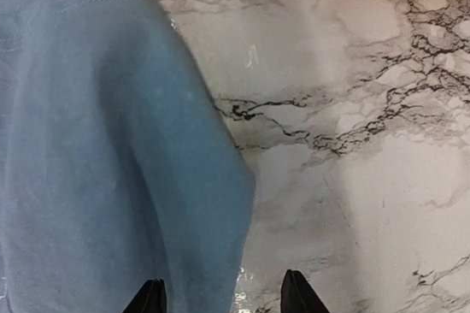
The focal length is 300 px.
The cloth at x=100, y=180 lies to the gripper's left.
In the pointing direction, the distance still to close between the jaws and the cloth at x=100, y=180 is 1.5 inches.
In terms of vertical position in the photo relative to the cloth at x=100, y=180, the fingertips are further down.
